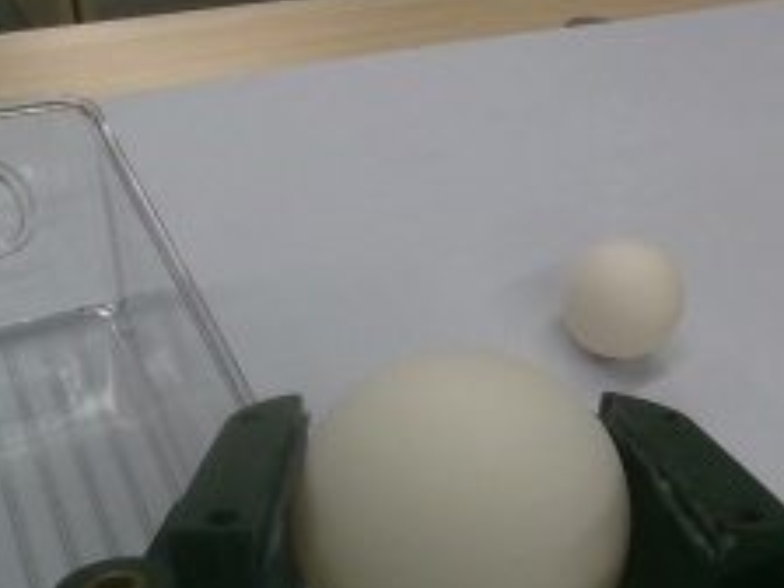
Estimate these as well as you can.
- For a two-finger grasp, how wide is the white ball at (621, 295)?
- 3.7cm.
